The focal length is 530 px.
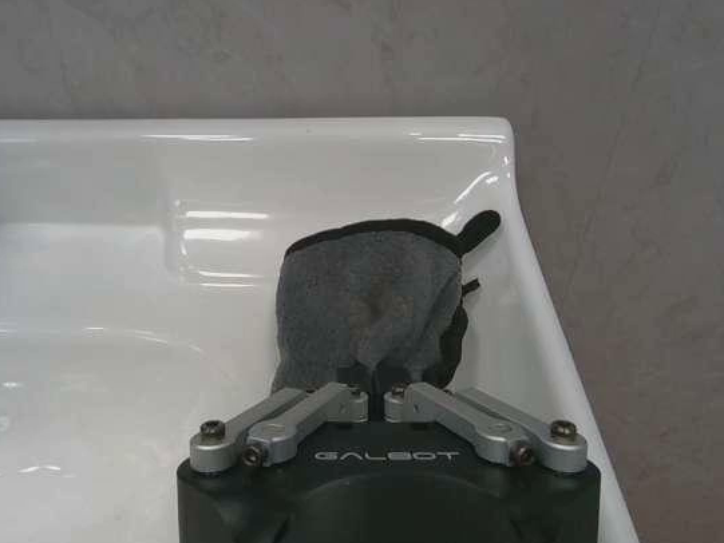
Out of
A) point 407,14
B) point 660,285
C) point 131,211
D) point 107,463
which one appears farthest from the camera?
point 660,285

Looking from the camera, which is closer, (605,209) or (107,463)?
(107,463)

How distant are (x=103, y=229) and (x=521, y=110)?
0.951 ft

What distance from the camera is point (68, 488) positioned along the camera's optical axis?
0.799 ft

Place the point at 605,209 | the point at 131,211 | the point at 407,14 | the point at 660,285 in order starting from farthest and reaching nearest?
the point at 660,285 → the point at 605,209 → the point at 131,211 → the point at 407,14

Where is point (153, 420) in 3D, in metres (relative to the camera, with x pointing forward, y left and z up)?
(0.266, 0.107, -0.077)

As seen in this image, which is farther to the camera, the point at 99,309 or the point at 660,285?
the point at 660,285

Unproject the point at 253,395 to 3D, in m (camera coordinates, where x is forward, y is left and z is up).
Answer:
(0.262, 0.055, -0.062)

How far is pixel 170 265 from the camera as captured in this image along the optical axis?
1.066 ft

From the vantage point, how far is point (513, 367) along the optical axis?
0.24 meters

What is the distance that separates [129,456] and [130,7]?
0.813 feet

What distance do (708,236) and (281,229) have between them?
33.0cm

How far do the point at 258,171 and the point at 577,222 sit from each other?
24.2 centimetres

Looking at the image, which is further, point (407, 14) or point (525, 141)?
point (525, 141)

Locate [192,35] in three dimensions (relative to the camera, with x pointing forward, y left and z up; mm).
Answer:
(302, 101, 141)

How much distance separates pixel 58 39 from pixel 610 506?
366 millimetres

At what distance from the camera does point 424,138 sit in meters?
0.32

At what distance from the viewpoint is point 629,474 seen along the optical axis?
0.65 metres

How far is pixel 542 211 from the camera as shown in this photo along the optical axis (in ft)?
1.29

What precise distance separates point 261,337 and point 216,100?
0.518 feet

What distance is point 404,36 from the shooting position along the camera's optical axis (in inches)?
12.05

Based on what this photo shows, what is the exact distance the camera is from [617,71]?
32.3 cm

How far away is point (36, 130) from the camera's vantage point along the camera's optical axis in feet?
1.05
